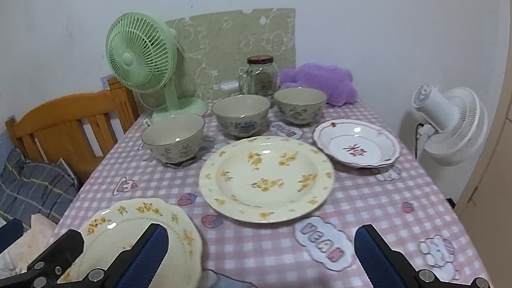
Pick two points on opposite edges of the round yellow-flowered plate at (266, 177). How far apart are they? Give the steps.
Real span ≈ 20.3 cm
Edge pixels: (198, 179), (334, 179)
Span in pixels = 334 - 198 = 136 px
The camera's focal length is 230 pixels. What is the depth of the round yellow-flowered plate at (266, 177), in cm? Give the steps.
Depth = focal length × real span / span in pixels = 230 × 20.3 / 136 = 34.3 cm
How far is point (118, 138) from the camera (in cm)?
79.0
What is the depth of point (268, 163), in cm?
40.9
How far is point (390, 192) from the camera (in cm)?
33.6
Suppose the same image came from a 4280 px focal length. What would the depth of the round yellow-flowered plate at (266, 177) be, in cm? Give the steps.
Depth = focal length × real span / span in pixels = 4280 × 20.3 / 136 = 638.9 cm
